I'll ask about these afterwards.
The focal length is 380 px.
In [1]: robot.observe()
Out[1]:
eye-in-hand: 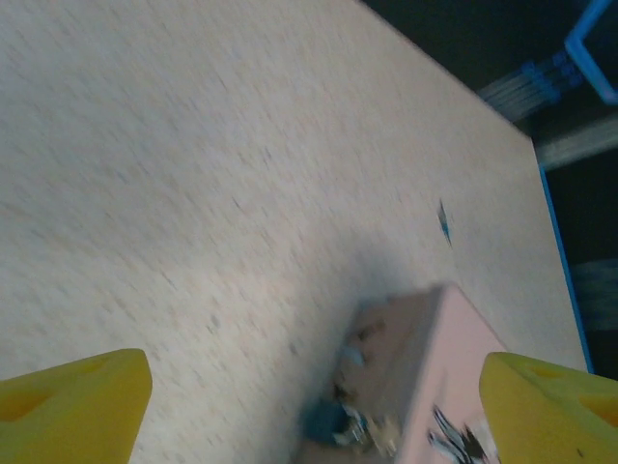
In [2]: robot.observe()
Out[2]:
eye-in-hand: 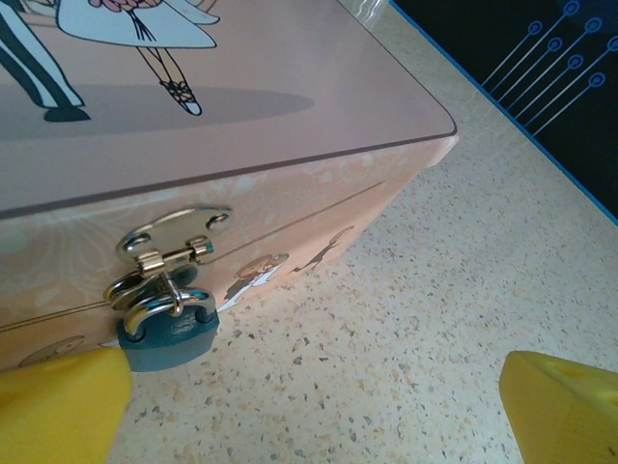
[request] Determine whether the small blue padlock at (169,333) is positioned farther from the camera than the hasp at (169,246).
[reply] yes
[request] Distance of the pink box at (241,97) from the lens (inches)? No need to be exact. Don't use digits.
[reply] three inches
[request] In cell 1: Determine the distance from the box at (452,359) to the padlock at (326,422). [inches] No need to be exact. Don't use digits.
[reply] four inches
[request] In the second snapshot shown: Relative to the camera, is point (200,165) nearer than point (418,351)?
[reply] yes
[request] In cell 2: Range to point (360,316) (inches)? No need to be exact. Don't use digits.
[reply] seven inches
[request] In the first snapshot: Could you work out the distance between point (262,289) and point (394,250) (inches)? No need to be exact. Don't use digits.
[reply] seven inches
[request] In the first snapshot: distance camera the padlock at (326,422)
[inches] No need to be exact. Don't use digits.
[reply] ten inches
